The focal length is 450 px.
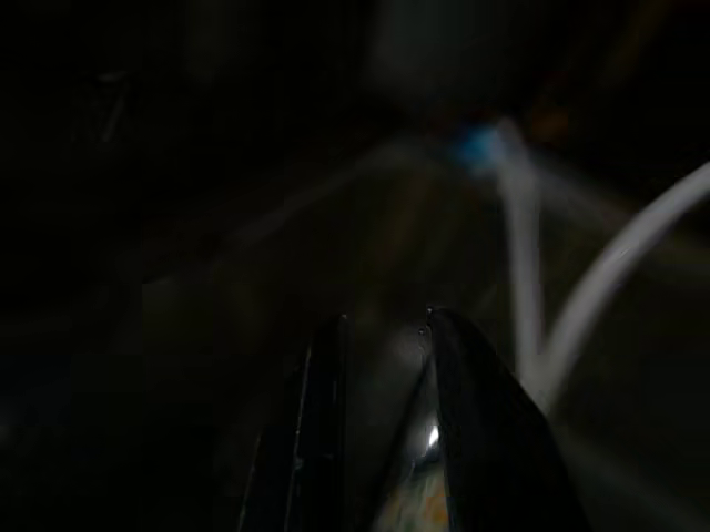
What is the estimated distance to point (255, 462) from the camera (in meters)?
0.067

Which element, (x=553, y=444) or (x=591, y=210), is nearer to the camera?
(x=553, y=444)

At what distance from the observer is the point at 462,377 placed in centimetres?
8.0

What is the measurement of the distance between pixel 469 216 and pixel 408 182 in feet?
0.176

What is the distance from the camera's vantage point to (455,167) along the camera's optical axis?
33.8cm

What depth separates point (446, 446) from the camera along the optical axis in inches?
3.00

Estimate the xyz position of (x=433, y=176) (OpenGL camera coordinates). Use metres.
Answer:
(0.060, 0.062, -0.340)

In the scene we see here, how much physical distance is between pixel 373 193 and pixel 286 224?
0.090 metres

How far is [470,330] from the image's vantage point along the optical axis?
95mm

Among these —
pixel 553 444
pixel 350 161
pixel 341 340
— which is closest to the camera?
pixel 553 444

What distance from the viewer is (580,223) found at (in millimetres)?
320

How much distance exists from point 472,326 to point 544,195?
0.260 m

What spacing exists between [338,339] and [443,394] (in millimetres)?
24

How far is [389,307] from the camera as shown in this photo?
1.254ft

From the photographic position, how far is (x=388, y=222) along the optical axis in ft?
1.144

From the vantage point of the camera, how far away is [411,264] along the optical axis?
36.4cm

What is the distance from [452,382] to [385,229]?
273 millimetres

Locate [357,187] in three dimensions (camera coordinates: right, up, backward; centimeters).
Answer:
(0.2, 5.0, -32.1)

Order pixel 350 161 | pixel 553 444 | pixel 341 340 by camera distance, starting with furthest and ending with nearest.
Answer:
pixel 350 161
pixel 341 340
pixel 553 444

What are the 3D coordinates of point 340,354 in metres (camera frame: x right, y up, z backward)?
(-0.003, -0.020, -0.091)

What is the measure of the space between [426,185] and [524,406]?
28.0cm
